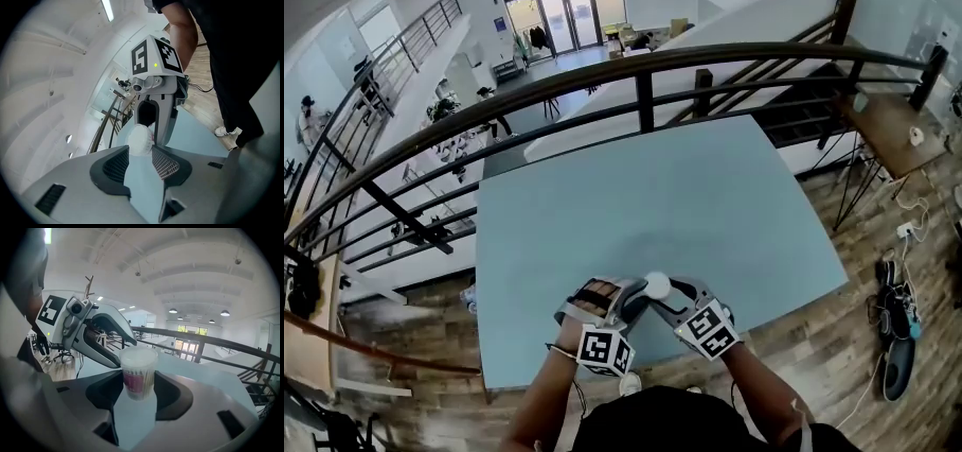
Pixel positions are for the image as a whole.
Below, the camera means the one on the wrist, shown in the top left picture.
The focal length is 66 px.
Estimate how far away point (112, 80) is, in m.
4.093
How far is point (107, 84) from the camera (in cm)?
414.2
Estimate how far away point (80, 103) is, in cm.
298.8
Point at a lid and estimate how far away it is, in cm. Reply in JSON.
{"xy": [140, 139], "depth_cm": 10.7}
